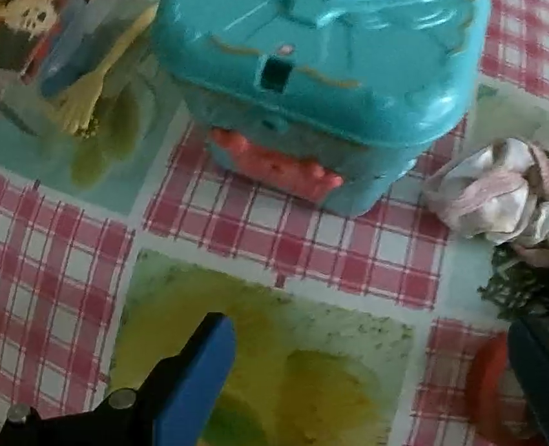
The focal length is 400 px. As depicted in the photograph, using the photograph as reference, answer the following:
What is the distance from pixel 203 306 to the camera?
0.150 meters

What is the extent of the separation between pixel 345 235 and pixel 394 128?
3.25 inches

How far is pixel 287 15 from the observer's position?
7.9 cm

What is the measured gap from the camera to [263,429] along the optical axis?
13.8 cm

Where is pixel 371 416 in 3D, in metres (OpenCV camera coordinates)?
(0.034, 0.076, 0.138)

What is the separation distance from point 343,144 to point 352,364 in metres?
0.093

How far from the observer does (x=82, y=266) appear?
0.509 feet

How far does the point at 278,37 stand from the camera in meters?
0.078

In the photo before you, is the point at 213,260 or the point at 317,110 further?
the point at 213,260

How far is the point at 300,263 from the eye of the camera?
0.153 m

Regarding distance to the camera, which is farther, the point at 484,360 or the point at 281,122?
the point at 484,360

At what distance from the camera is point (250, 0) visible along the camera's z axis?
0.081 meters

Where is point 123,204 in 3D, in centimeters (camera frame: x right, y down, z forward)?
(-6.5, -0.7, 16.1)

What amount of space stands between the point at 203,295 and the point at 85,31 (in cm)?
14.1

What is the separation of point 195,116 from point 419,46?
2.70 inches

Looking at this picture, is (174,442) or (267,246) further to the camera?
(267,246)

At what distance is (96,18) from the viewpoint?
0.576ft

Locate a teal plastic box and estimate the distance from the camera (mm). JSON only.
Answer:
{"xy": [319, 27], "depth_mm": 79}

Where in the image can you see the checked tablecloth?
(15, 285)
